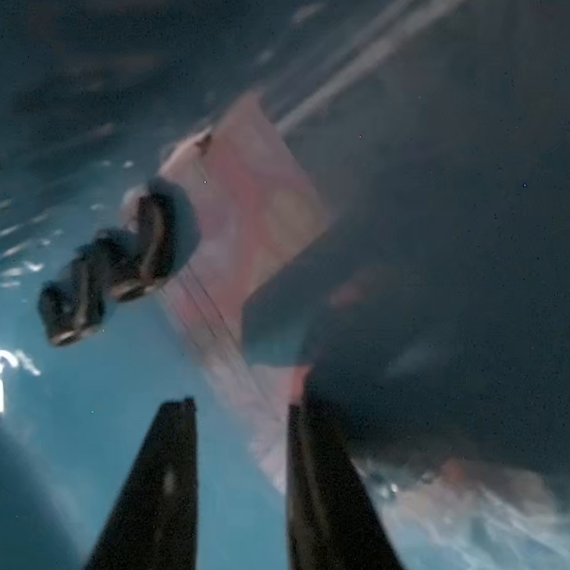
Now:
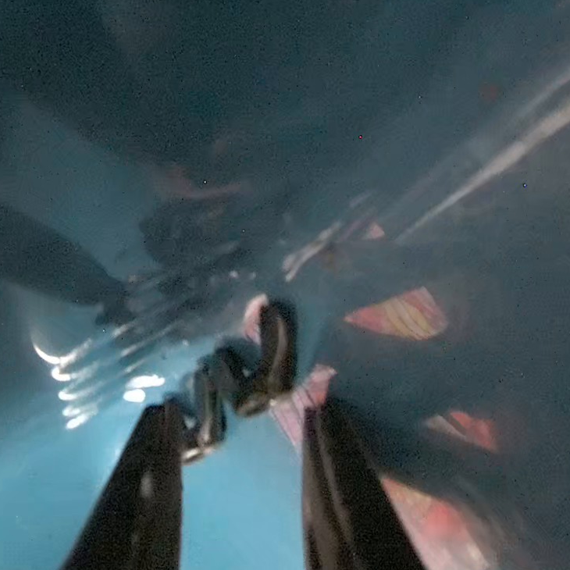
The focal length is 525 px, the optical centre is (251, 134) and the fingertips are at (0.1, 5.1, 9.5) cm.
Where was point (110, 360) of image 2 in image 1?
out of view
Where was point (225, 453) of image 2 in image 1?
[101, 336]
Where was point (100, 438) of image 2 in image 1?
out of view
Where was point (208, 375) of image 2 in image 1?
[87, 264]
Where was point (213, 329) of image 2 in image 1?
[91, 219]
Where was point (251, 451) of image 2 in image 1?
[130, 336]
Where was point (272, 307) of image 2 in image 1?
[149, 198]
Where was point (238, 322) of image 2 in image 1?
[116, 212]
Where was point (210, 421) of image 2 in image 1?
[86, 305]
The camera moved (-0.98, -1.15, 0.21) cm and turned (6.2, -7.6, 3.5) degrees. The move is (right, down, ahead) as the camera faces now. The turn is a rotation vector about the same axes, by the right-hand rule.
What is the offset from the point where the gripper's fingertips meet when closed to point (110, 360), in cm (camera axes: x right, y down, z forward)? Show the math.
Same point in image 1: out of view, so can't triangulate
Depth by eye ≈ 11.8 cm
Right of the camera ≈ -3.2 cm
Down from the camera ≈ 4.7 cm
From the fingertips = (right, down, depth) - fingertips = (-3.2, 4.7, 11.8) - (0.1, 5.1, 9.5) = (-3.3, -0.4, 2.3) cm
Would closing now pinch that exact spot? no
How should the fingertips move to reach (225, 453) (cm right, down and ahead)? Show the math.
Same point in image 1: (101, 336)
Lens distortion: small, but non-square pixels can throw off triangulation
Depth by eye ≈ 11.2 cm
Right of the camera ≈ -0.6 cm
Down from the camera ≈ 6.3 cm
From the fingertips = (right, down, depth) - fingertips = (-0.6, 6.3, 11.2) - (0.1, 5.1, 9.5) = (-0.7, 1.2, 1.7) cm
Would closing now pinch that exact spot? no
